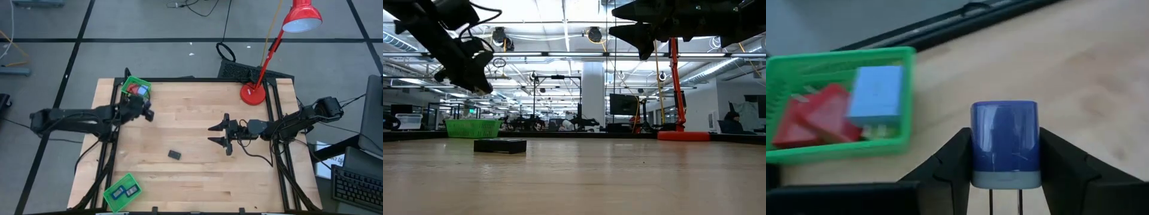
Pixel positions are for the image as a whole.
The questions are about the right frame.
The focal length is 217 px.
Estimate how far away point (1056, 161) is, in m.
0.08
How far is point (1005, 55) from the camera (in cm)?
31.4
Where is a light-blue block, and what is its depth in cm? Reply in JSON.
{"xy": [875, 95], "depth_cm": 20.4}
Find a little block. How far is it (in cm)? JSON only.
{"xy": [1004, 144], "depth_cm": 8.5}
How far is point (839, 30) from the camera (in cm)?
161.9
